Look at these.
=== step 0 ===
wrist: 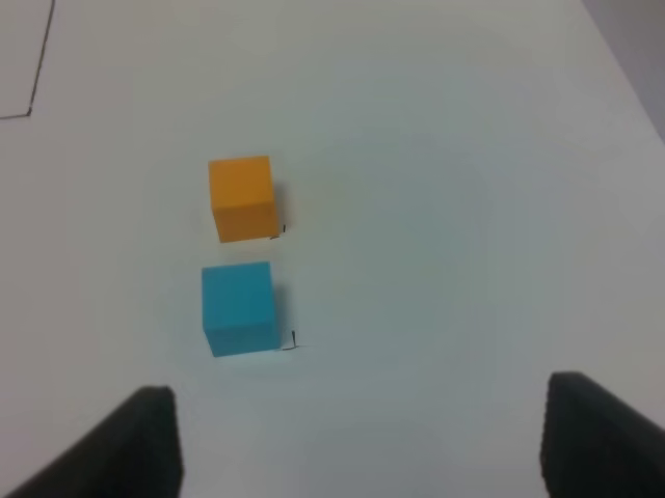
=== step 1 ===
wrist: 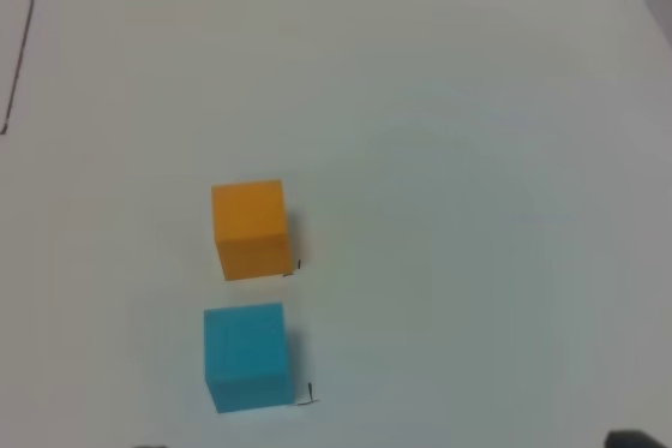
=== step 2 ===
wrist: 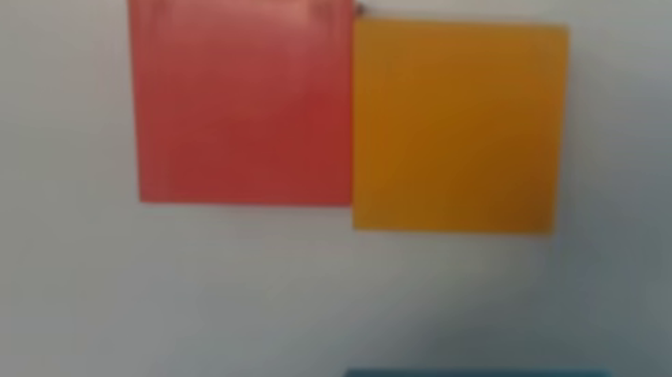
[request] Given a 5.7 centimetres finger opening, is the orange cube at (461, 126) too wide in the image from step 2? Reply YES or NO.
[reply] NO
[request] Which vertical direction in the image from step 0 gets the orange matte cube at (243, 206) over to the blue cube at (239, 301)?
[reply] down
